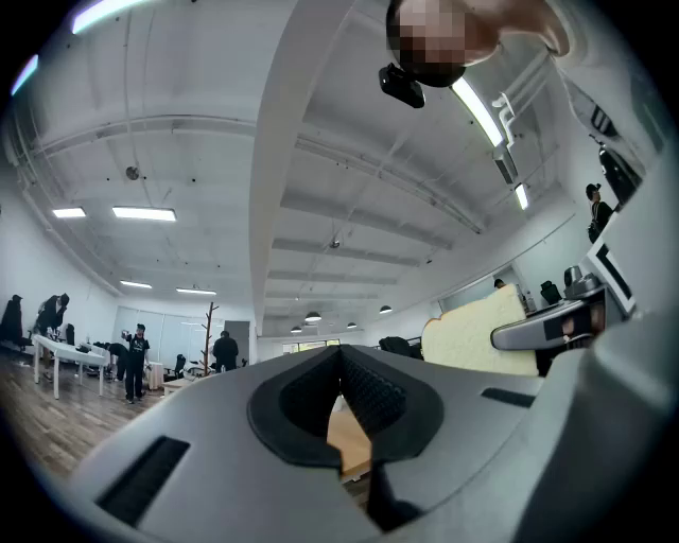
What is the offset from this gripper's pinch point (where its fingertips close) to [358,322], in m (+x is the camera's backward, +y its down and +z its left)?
(-7.132, 2.450, -0.879)

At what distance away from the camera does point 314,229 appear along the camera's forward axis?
3.748m

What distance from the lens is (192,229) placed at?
283.6 centimetres

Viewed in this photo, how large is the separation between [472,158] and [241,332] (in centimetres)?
795.4

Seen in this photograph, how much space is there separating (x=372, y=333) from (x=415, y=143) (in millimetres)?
6797

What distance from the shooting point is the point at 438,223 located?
159.42 inches

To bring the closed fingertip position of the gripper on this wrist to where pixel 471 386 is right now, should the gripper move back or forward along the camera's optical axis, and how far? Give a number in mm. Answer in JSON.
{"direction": "back", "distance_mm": 67}

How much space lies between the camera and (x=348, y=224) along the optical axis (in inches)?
143.94

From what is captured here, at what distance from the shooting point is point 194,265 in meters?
3.931

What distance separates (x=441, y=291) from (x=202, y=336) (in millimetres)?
9119

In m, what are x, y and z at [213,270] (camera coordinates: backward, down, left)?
(-4.350, 0.050, 3.971)

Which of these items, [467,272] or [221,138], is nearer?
[221,138]

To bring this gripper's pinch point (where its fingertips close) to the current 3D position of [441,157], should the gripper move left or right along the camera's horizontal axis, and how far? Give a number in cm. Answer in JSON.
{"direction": "right", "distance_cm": 180.9}

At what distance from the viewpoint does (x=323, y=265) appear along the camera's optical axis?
205.26 inches

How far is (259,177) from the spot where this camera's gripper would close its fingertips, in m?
1.157

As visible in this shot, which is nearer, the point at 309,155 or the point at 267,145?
the point at 267,145

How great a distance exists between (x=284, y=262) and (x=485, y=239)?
6.821m

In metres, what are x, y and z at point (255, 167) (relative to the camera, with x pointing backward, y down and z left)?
(-0.836, -0.640, 0.522)

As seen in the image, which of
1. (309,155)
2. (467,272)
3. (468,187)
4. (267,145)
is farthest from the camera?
(467,272)

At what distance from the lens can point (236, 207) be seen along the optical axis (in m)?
2.698

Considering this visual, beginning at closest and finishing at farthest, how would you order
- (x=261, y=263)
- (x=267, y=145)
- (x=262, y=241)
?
1. (x=267, y=145)
2. (x=262, y=241)
3. (x=261, y=263)

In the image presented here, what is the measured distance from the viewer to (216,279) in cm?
480.1

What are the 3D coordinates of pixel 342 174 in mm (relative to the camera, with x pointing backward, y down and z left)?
(-2503, -1621, -53)

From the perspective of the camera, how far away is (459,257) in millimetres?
5289

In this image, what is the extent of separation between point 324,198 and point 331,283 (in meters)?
3.777

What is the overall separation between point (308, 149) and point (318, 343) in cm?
672.6

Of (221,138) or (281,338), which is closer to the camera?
(221,138)
